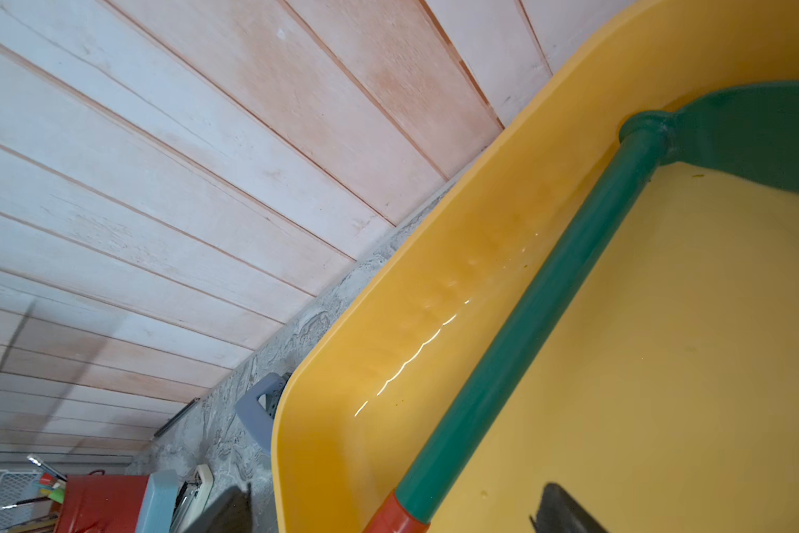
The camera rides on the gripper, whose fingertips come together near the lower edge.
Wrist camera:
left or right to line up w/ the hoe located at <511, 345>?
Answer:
right
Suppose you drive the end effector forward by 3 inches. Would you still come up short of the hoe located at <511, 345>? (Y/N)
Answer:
Y
